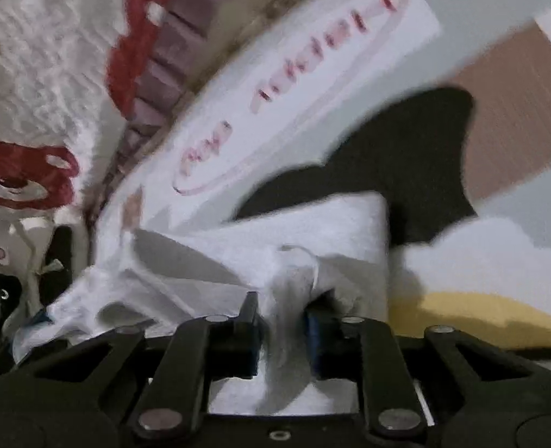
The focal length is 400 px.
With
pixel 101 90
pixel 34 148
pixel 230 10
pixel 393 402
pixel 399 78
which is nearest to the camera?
pixel 393 402

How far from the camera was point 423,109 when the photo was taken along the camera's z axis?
188mm

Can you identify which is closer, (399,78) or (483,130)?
(483,130)

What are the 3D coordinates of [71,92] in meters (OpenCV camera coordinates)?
(-0.234, -0.149, 0.402)

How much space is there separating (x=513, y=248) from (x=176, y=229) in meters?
0.29

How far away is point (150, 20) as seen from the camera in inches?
13.15

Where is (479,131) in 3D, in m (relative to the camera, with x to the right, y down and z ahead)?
(0.091, -0.041, 0.161)

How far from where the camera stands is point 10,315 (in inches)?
17.16

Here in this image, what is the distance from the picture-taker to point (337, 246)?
0.547ft

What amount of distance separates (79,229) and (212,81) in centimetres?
35.2

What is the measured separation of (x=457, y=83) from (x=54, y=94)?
424mm

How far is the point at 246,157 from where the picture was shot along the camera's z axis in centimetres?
30.2

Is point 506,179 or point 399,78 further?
point 399,78

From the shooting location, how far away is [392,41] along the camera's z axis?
0.704 ft

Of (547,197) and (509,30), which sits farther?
(509,30)

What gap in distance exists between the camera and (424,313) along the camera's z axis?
16.2 centimetres

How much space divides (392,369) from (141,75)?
1.330 feet

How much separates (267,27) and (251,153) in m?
0.13

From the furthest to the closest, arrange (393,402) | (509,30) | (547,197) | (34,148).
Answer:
(34,148), (509,30), (547,197), (393,402)

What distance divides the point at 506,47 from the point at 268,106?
0.18 m

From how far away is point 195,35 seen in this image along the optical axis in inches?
14.02

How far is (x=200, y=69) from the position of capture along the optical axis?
1.295 feet

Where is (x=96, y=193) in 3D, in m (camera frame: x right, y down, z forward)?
(-0.277, -0.045, 0.580)
